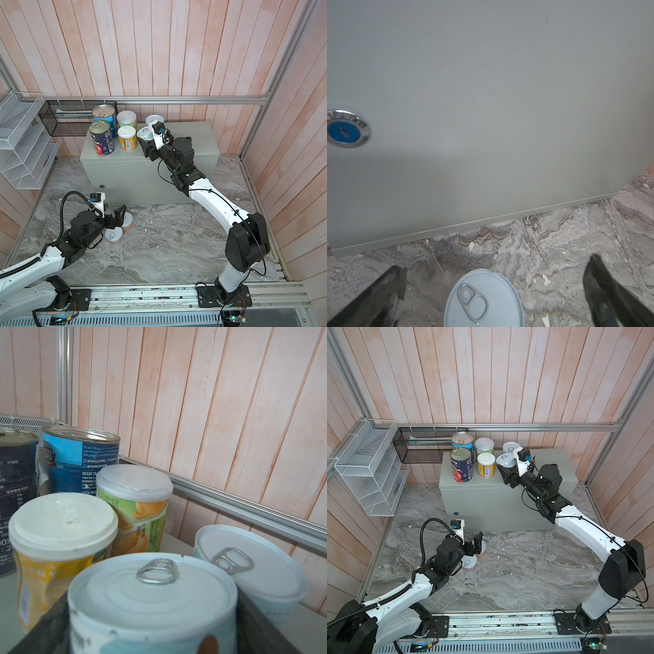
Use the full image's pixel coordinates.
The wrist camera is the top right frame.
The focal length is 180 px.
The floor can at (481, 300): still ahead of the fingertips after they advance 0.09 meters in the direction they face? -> no
